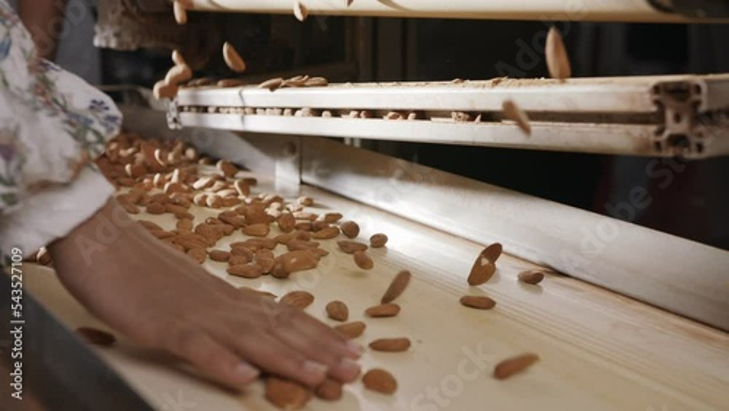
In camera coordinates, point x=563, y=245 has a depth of 622 mm.
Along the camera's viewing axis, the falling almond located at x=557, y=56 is 542 mm out.
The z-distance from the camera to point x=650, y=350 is 530 mm.
